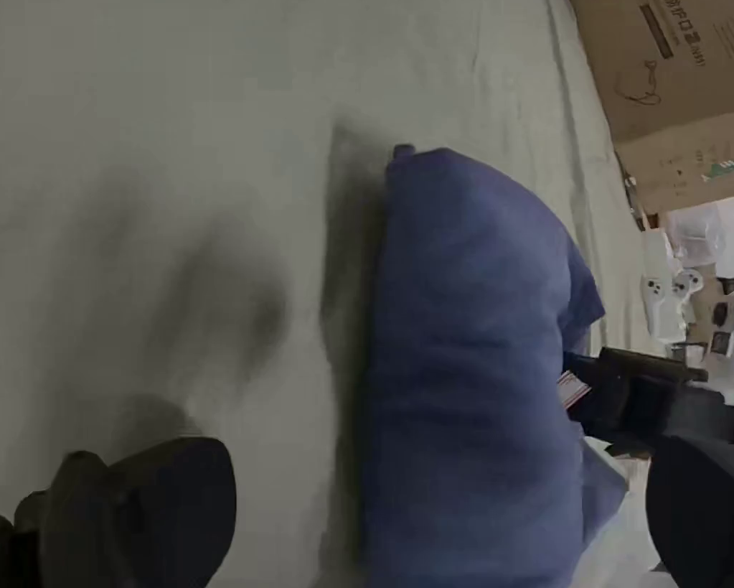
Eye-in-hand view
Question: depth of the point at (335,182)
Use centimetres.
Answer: 15.8 cm.

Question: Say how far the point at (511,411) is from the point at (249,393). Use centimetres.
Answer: 8.2 cm.

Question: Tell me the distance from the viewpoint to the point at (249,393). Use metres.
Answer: 0.122 m.

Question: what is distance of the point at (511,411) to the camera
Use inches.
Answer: 4.8 in.

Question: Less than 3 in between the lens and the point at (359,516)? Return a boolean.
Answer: False

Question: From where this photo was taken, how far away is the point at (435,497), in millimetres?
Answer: 122 mm.

